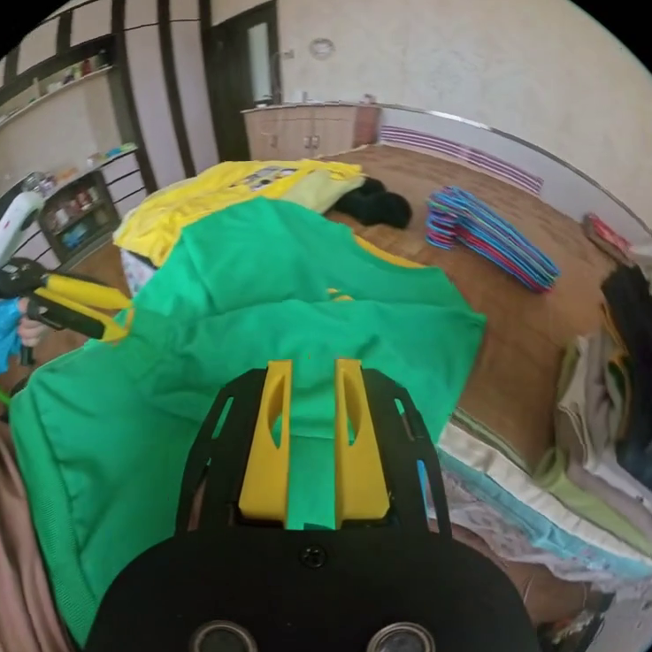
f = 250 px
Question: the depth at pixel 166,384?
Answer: 0.286 m

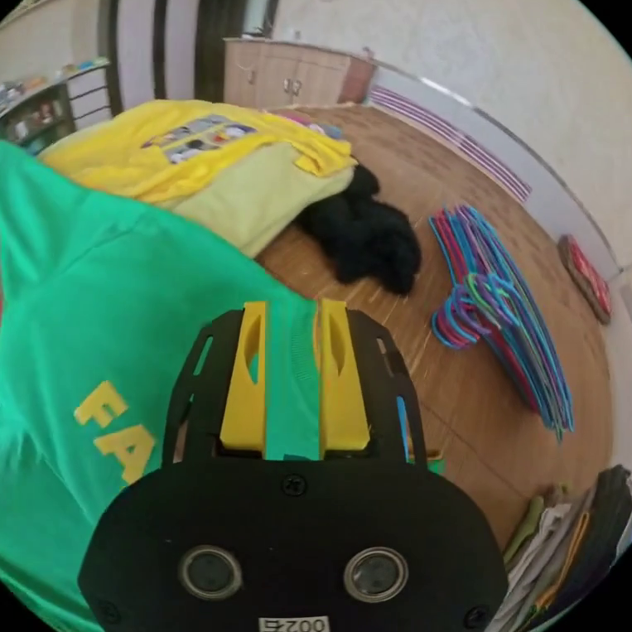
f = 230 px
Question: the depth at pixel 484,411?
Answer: 0.313 m

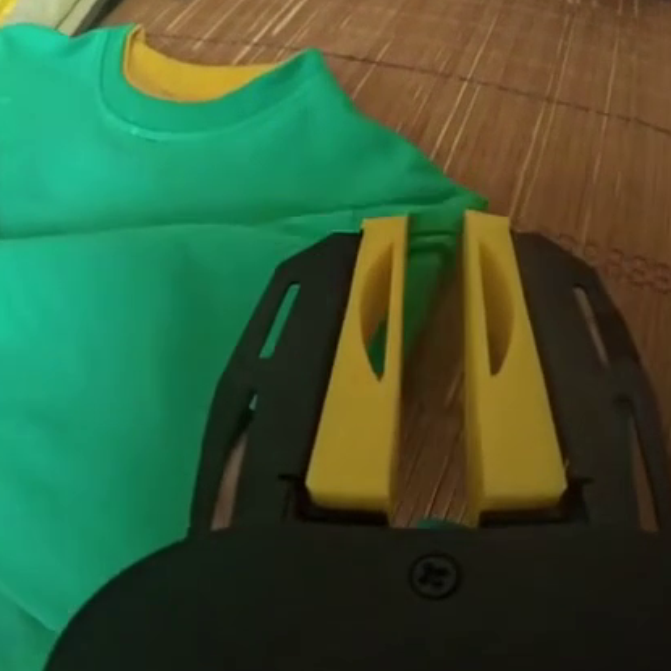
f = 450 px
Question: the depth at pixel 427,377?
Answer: 0.208 m

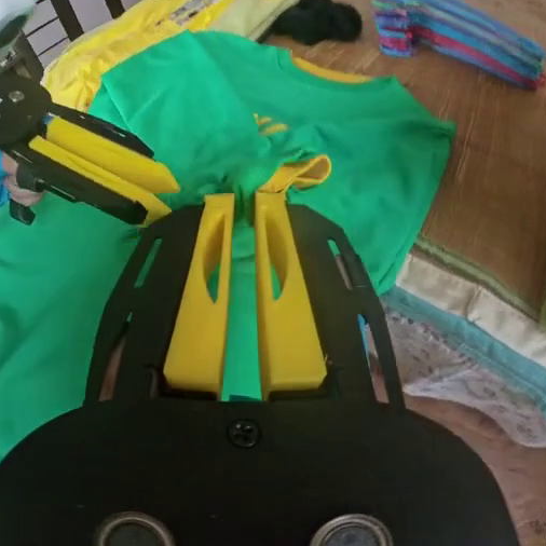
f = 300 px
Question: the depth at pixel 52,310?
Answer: 0.281 m

